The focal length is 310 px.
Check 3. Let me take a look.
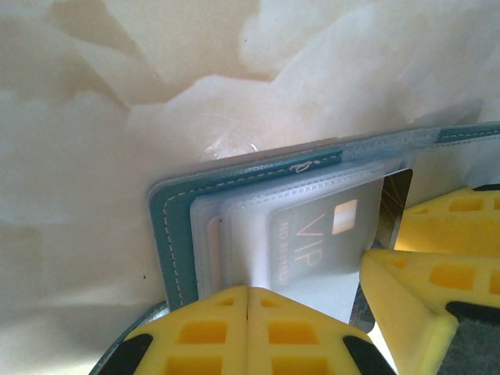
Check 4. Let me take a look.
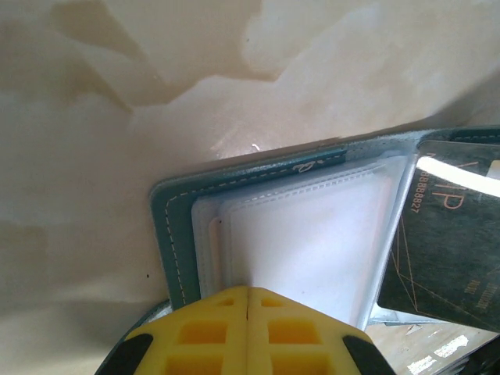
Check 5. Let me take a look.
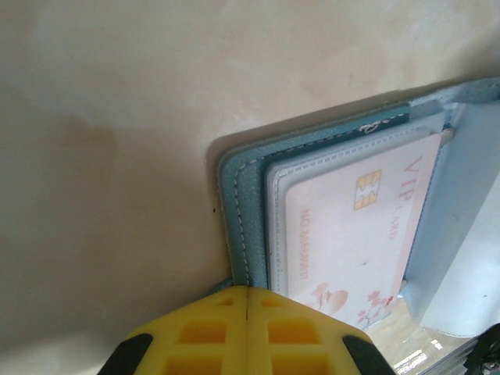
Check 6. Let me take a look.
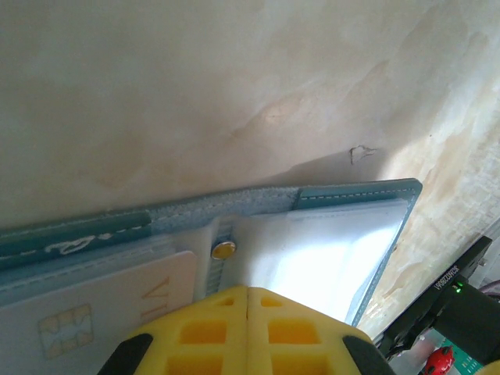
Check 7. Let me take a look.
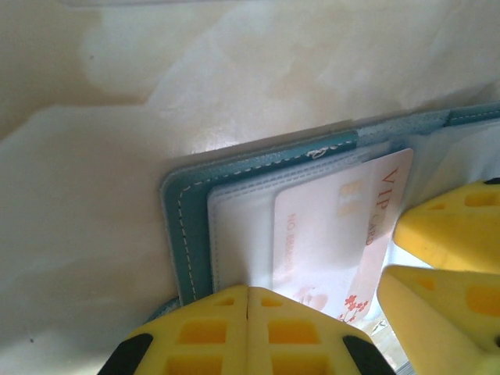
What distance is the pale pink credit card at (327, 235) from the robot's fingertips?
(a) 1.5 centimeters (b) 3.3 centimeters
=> b
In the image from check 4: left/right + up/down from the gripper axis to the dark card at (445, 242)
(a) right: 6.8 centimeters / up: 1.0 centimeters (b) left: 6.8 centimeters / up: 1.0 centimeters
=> a
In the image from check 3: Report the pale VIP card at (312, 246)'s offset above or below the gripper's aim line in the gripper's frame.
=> Up: 1.2 centimeters
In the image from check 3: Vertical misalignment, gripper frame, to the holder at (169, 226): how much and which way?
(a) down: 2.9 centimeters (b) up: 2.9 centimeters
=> b
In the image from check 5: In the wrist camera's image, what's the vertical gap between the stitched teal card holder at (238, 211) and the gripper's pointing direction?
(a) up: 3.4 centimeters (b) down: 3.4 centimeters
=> a
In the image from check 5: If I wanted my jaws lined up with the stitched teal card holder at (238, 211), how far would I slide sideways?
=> Left: 0.2 centimeters
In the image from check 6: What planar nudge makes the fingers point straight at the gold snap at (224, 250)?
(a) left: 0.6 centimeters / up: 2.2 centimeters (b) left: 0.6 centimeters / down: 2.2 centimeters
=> a
